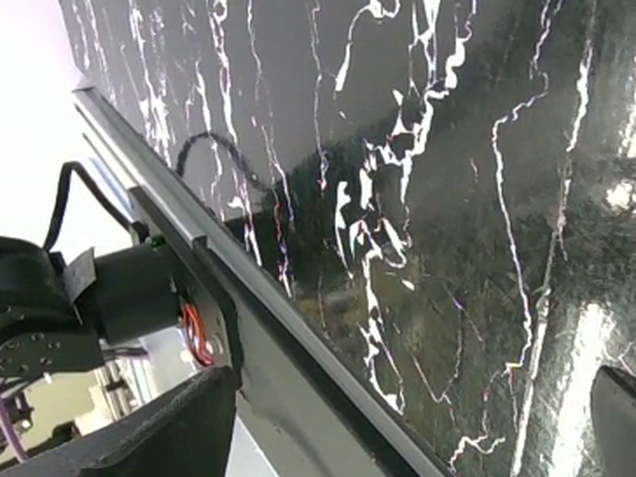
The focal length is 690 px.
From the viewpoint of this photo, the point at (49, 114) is 72.8 cm away.
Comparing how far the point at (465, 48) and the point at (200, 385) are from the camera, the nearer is the point at (200, 385).
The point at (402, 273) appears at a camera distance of 22.8 cm.
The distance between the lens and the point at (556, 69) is 14.3 cm.
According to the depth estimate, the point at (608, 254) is 14.2 cm from the camera.
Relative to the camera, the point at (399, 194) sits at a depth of 21.6 cm.
